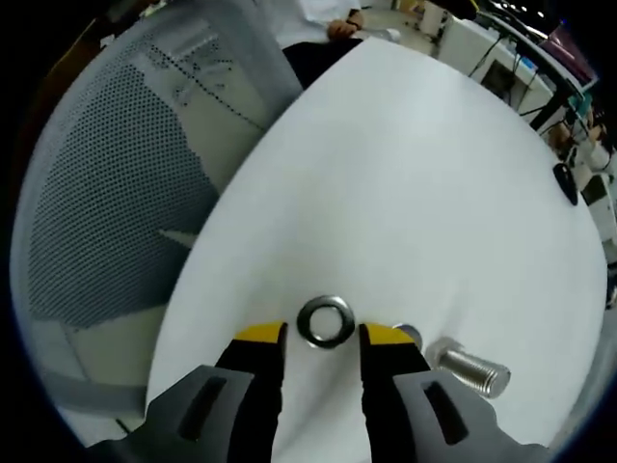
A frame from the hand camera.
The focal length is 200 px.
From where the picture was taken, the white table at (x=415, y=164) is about 152 millimeters away.
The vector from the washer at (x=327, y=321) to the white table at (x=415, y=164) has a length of 141 millimeters.
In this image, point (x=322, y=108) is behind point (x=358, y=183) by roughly 23 millimeters.
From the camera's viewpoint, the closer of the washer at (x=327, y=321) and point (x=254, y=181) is the washer at (x=327, y=321).
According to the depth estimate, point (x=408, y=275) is 129 millimeters from the camera.
